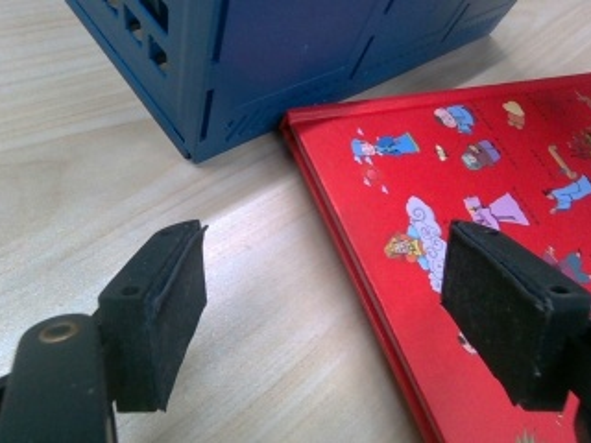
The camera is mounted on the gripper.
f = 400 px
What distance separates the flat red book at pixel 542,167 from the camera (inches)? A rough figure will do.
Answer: 8 inches from the camera.
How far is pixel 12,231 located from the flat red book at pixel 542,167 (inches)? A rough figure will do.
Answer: Somewhere around 9 inches.
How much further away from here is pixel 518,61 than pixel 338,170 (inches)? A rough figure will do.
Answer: Estimated 5 inches.
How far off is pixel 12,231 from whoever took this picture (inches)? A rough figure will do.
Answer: I'd say 5 inches.
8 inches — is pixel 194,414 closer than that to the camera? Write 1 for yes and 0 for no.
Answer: 1
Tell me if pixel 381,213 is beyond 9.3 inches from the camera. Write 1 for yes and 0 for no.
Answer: 0
